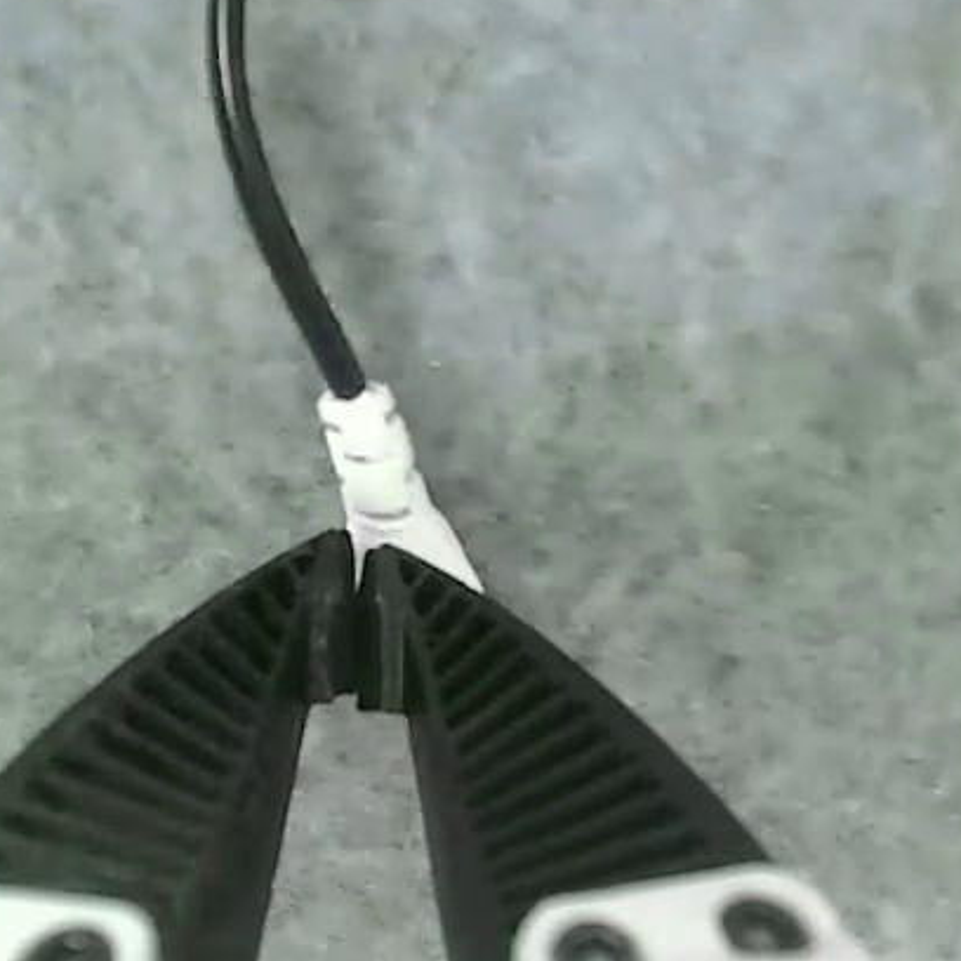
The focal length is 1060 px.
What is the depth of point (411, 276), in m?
0.124
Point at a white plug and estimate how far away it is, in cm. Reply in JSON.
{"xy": [380, 472], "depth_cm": 12.9}
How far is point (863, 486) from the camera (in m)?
0.138
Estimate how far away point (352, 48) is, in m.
0.113
